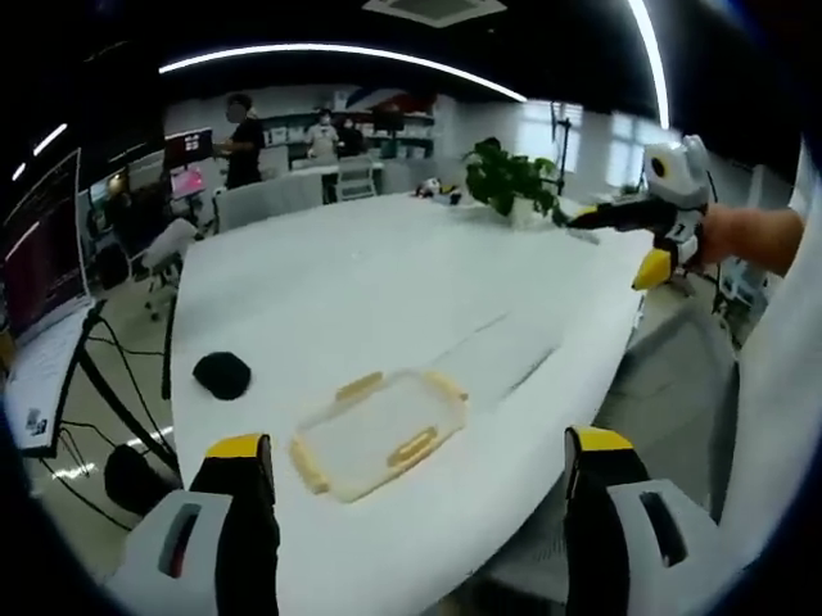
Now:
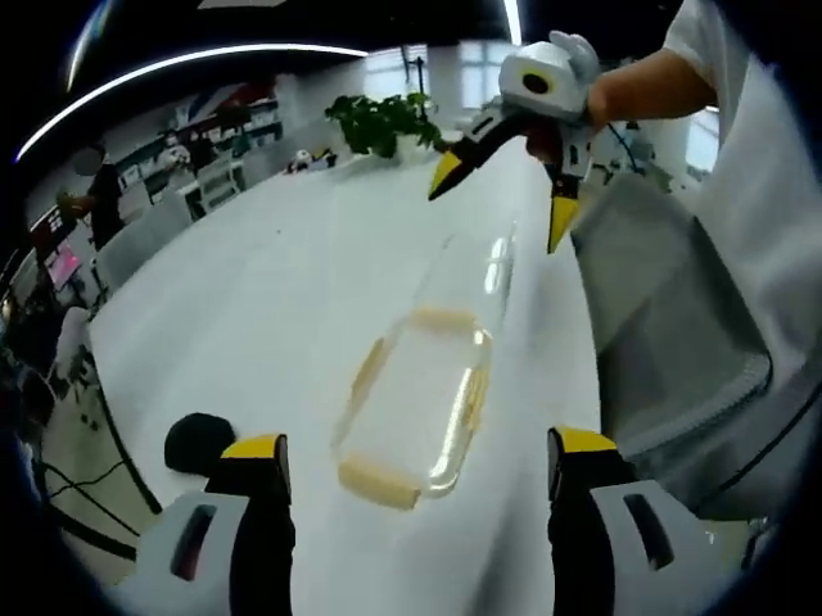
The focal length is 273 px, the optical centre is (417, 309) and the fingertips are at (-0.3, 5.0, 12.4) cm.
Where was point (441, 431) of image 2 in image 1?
[369, 462]
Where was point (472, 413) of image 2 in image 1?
[403, 461]
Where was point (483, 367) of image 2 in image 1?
[439, 435]
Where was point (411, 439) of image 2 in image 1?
[349, 454]
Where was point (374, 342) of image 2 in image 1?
[372, 372]
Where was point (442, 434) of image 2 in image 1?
[369, 464]
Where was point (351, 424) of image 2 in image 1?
[319, 423]
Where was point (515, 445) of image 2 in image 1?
[433, 498]
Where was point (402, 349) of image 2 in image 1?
[391, 393]
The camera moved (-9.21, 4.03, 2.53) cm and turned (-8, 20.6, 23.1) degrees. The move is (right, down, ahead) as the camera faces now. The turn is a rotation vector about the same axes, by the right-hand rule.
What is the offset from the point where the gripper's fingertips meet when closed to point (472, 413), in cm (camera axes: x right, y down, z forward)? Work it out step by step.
Match in image 1: (403, 461)
Lens distortion: large, but it has little effect on this depth
Corrected for the turn = (403, 461) rotated by (8, -20.6, -23.1) degrees = (360, 433)
Disparity in x = 360 - 472 = -112 px
Pixels from centre = 360 - 417 = -57 px
Depth = (focal length * move right - pixels from centre * move ahead) / disparity = (273 * (-9.21) - (-57) * 2.53) / (-112) = (-2514.33 - (-144.21)) / (-112) = -2370.12 / (-112) = 21.2 cm
Right of the camera: about 4.5 cm
Down from the camera: about 8.7 cm
Offset = (right, down, depth) - fingertips = (4.5, 8.7, 21.2) - (-0.3, 5.0, 12.4) = (4.8, 3.7, 8.8) cm
Is that point where the fingertips would close? no
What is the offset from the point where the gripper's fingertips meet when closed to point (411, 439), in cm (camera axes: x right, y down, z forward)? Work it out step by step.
Match in image 1: (349, 454)
Lens distortion: large, but it has little effect on this depth
Corrected for the turn = (349, 454) rotated by (8, -20.6, -23.1) degrees = (305, 458)
Disparity in x = 305 - 411 = -106 px
Pixels from centre = 305 - 417 = -112 px
Depth = (focal length * move right - pixels from centre * move ahead) / disparity = (273 * (-9.21) - (-112) * 2.53) / (-106) = (-2514.33 - (-283.36)) / (-106) = -2230.97 / (-106) = 21.0 cm
Right of the camera: about -0.5 cm
Down from the camera: about 10.9 cm
Offset = (right, down, depth) - fingertips = (-0.5, 10.9, 21.0) - (-0.3, 5.0, 12.4) = (-0.2, 5.9, 8.6) cm
Is that point where the fingertips would close? no
